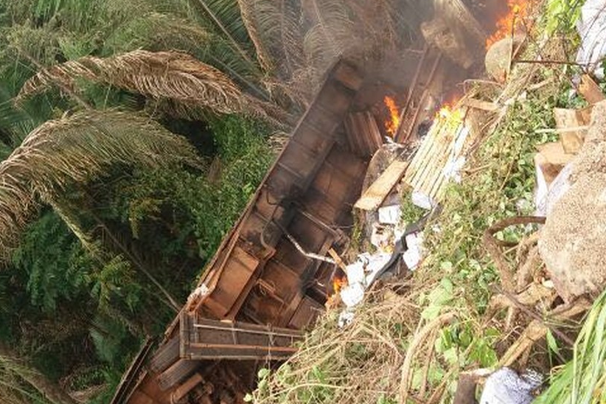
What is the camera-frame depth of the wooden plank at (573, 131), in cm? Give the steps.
Edges: (571, 108), (571, 155)
Physical size parallel to the image plane ≈ 25.0 cm
Apparent size = 155 − 108 = 47 px
Focal length ≈ 750 px
Distance from the camera = focal length × physical size ÷ apparent size = 750 × 25.0 ÷ 47 = 398.9 cm
